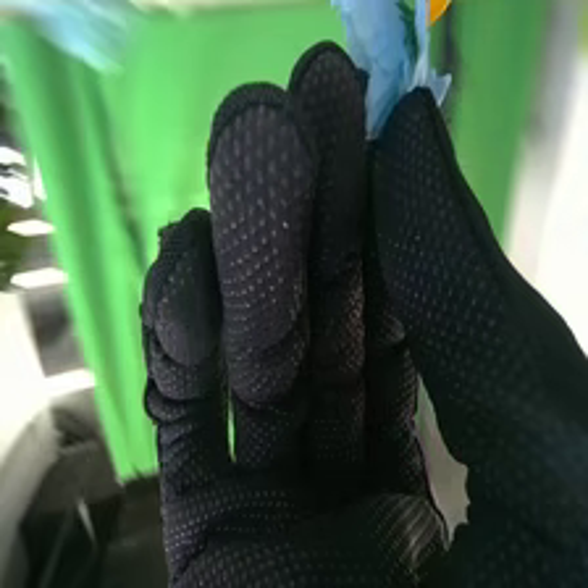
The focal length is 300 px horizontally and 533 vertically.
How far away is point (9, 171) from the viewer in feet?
7.065

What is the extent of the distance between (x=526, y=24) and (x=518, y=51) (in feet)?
0.189

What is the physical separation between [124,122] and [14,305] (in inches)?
102.28

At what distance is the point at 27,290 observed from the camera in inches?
110.82

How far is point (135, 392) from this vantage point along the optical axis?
1255 mm

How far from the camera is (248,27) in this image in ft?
3.530

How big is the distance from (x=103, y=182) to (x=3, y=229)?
1.718 metres

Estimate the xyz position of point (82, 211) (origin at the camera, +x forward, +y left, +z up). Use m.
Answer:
(1.078, 0.785, 0.167)

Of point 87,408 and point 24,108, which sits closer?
point 24,108

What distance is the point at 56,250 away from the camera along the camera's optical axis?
1.069m

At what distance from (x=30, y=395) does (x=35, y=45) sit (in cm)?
271.3

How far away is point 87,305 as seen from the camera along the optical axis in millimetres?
1135

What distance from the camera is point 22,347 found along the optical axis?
9.042 feet

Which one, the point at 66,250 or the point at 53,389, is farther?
the point at 53,389

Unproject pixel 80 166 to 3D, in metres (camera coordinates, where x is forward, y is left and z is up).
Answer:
(1.053, 0.777, 0.253)

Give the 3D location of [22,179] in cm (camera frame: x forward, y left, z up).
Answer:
(220.7, 205.9, 47.4)

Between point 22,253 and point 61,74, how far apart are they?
70.54 inches

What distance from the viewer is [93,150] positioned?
1057 millimetres

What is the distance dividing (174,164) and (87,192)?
311 mm

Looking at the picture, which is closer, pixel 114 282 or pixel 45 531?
pixel 114 282

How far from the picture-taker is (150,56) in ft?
3.427
